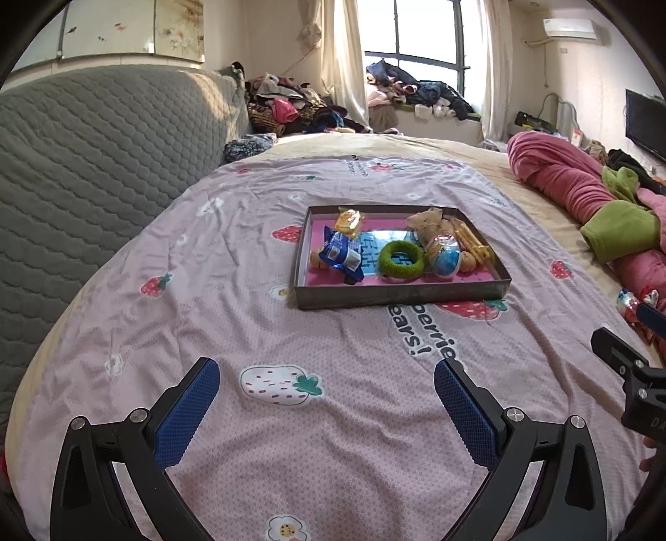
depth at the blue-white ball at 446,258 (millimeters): 314
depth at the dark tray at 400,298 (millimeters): 313
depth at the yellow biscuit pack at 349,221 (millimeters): 426
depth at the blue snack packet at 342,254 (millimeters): 337
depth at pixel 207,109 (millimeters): 907
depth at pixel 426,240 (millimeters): 394
